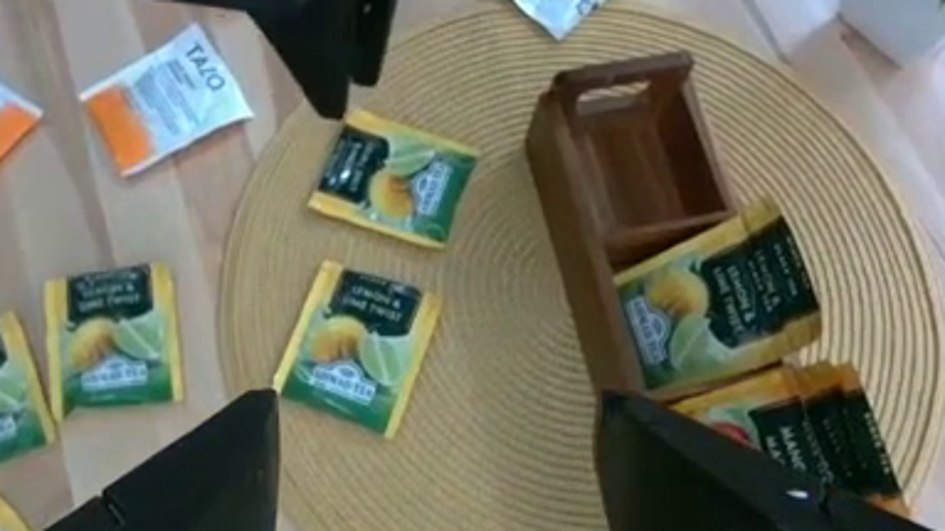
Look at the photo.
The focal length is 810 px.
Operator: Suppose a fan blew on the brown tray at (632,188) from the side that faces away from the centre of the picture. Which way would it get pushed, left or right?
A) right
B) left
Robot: B
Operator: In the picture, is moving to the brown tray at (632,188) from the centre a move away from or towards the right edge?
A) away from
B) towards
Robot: B
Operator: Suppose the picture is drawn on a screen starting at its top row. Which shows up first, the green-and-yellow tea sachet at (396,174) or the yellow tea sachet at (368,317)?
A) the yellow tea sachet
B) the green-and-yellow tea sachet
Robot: B
